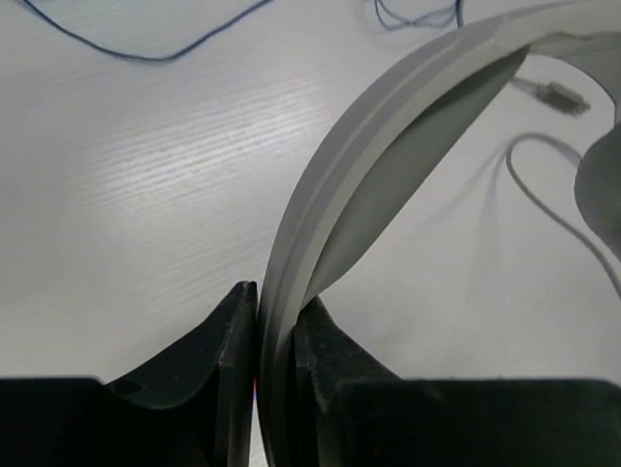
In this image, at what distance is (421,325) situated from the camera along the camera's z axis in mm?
375

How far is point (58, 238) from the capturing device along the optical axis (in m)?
0.29

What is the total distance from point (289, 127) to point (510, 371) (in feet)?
0.84

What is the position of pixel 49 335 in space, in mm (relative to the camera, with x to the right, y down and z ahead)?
(-153, 60, 286)

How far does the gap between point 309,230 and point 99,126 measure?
253mm

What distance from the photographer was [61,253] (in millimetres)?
295

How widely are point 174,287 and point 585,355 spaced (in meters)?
0.35

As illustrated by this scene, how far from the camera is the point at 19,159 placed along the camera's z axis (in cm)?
29.3

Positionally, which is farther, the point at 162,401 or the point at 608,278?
the point at 608,278

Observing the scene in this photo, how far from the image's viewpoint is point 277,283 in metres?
0.11

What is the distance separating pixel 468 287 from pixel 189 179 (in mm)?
227

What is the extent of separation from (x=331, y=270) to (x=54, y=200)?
24.1 centimetres

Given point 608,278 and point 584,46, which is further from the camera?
point 608,278

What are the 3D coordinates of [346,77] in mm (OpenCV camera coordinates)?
(27, -119, 383)

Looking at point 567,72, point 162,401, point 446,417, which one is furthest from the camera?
point 567,72

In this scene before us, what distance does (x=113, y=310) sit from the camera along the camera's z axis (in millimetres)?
300

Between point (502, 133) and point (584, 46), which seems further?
point (502, 133)

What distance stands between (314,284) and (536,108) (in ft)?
1.33

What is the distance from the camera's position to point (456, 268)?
39.3cm

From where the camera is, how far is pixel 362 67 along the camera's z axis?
0.39 m

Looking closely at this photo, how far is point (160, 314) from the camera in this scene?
1.017 ft

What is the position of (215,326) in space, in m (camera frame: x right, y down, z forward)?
(-0.020, 0.020, 0.105)

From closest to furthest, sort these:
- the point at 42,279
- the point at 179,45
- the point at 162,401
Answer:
the point at 162,401 → the point at 42,279 → the point at 179,45
